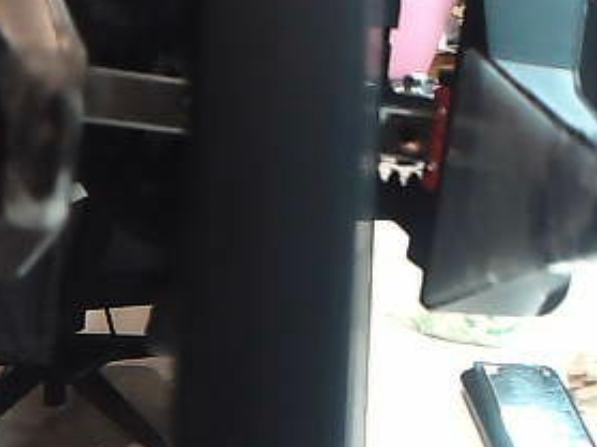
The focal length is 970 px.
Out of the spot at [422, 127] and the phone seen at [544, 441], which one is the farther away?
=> phone seen at [544, 441]
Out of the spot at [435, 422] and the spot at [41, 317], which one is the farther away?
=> spot at [41, 317]
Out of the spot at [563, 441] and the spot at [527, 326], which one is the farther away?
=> spot at [527, 326]
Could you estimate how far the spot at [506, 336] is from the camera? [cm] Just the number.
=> 90.2
